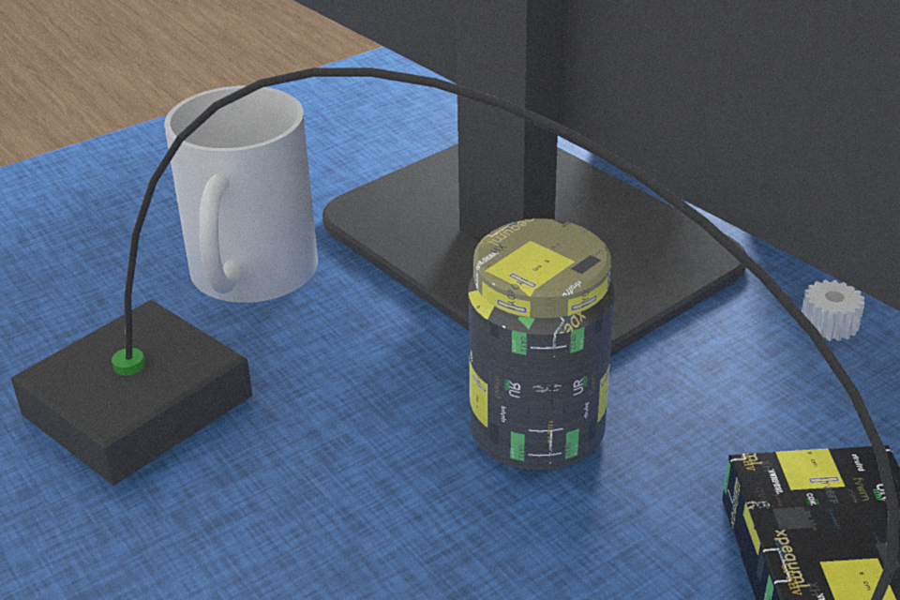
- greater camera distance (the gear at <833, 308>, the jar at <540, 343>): gear
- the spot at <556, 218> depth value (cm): 76.4
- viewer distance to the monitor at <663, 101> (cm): 61.9
